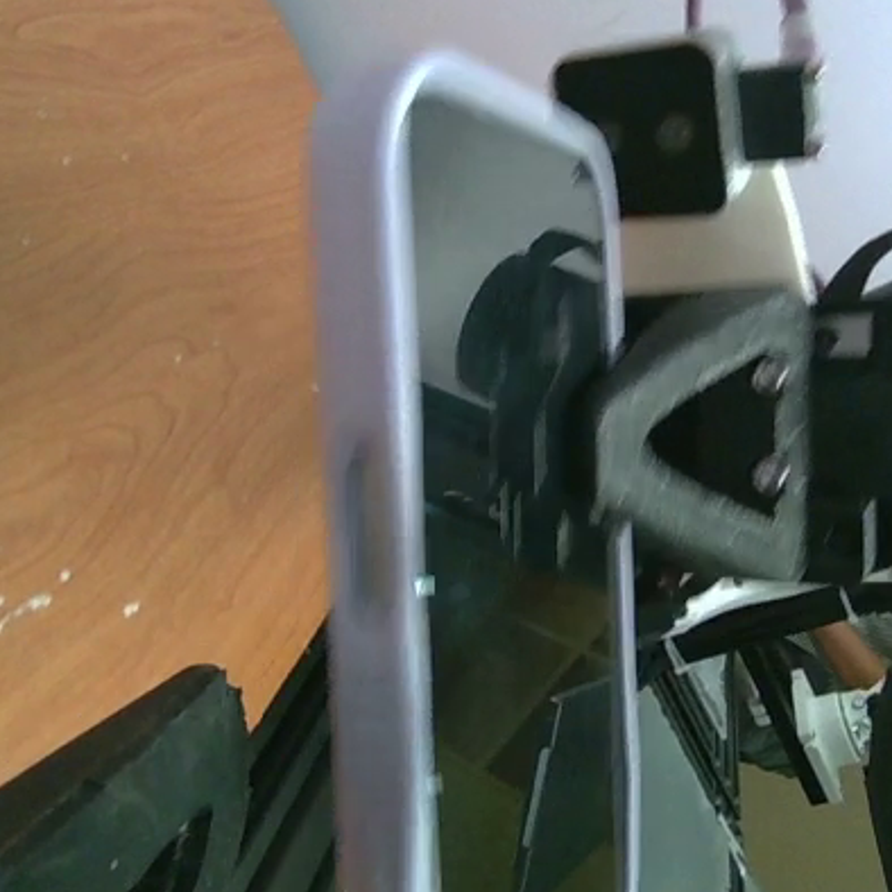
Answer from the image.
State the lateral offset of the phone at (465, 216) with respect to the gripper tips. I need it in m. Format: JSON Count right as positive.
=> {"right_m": -0.012}
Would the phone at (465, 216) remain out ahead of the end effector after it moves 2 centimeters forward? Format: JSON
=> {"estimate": true}
